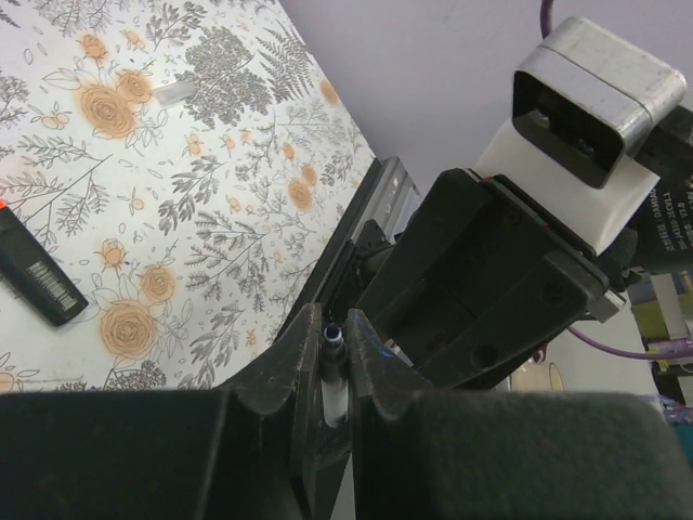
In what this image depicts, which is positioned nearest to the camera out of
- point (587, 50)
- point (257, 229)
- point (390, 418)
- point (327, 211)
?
point (390, 418)

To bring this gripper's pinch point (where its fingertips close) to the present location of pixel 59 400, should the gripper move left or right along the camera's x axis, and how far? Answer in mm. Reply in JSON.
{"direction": "left", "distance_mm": 21}

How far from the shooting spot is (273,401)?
0.068 metres

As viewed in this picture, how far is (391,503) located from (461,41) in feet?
2.172

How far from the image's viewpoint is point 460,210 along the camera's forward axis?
0.161 metres

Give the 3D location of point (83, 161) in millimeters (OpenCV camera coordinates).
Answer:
(-182, -73, 301)

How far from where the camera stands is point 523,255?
160 millimetres

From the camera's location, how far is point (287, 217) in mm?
466

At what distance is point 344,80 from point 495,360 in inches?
24.18

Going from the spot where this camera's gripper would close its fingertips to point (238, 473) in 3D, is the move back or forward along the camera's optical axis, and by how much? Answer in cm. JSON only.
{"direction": "back", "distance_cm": 10.3}

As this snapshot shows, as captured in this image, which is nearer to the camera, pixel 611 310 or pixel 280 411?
pixel 280 411

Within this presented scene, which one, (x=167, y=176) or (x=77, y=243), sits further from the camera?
(x=167, y=176)

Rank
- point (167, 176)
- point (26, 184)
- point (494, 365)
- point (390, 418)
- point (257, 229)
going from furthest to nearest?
point (257, 229) → point (167, 176) → point (26, 184) → point (494, 365) → point (390, 418)

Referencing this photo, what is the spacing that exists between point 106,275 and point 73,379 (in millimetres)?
72

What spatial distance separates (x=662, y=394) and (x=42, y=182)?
9.367 feet

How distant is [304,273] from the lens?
0.462 m

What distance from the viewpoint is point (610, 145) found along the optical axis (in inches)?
5.02

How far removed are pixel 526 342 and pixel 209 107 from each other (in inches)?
14.92

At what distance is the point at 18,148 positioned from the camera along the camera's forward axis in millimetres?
270

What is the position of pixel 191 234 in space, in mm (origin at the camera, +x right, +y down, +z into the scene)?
(-124, -25, 358)

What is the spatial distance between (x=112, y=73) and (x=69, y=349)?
0.732 feet

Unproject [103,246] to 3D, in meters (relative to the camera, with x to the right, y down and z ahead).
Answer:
(-0.164, -0.012, 0.295)

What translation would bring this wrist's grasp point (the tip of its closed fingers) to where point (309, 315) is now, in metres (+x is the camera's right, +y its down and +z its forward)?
(-0.007, -0.002, -0.021)

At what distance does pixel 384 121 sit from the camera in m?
0.704

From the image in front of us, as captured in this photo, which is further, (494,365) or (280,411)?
(494,365)

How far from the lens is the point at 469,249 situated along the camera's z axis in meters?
0.172

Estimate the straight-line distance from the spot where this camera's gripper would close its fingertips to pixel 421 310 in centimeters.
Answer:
5.6
